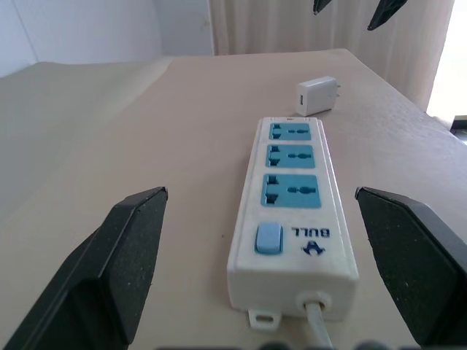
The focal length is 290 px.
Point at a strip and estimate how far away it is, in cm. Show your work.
Location: (296, 211)
Edge pixels: (235, 228), (343, 213)
Size in the image = √((343 − 235)² + (228 − 213)²) = 109 px
Real size ≈ 5.4 cm
Distance from the camera = focal length × real size ÷ size in the image = 290 × 5.4 ÷ 109 = 14.4 cm
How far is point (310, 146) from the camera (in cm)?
20.2
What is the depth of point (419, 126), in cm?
30.7
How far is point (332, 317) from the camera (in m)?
0.131
